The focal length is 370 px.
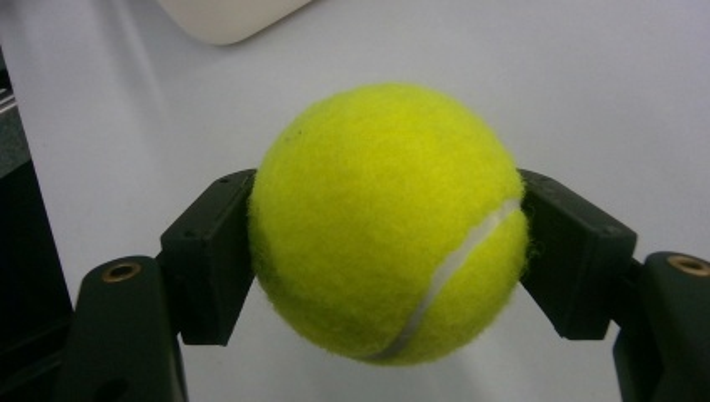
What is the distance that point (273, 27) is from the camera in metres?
0.24

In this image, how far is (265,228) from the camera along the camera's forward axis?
0.261 feet

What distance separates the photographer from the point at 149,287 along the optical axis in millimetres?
66

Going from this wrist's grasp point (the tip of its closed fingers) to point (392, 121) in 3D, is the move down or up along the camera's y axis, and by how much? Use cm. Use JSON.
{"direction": "up", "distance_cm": 2.3}

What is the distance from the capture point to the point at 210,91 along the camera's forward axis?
0.23 m

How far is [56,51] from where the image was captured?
262 mm

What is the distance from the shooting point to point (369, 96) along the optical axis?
79 mm

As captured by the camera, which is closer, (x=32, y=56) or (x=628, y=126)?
(x=628, y=126)

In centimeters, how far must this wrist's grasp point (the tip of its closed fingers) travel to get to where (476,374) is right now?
10.8

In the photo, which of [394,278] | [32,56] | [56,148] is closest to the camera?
[394,278]

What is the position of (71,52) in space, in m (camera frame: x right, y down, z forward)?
(-0.204, -0.106, 0.260)

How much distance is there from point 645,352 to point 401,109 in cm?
6.2

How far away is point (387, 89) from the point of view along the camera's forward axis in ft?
0.27

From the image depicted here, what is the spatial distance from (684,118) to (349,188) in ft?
0.71

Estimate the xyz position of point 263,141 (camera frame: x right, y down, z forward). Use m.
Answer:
(-0.055, -0.036, 0.219)

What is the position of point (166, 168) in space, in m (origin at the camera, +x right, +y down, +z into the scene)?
(-0.116, -0.020, 0.223)

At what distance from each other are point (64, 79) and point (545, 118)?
1.037 feet

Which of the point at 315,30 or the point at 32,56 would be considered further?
the point at 32,56

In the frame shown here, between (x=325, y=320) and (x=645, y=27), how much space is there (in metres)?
0.25

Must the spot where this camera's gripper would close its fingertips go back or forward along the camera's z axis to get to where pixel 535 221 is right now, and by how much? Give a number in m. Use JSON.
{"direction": "back", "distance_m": 0.025}

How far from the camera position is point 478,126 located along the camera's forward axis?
8.1 centimetres

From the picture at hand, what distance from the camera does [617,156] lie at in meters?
0.19

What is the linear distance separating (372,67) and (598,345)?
0.19 metres

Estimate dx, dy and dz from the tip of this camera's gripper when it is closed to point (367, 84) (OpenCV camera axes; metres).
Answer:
(-0.001, -0.077, 0.108)

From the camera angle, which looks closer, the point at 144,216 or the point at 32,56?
the point at 144,216

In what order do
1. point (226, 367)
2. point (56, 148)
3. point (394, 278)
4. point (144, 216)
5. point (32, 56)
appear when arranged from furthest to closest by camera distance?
1. point (32, 56)
2. point (56, 148)
3. point (144, 216)
4. point (226, 367)
5. point (394, 278)
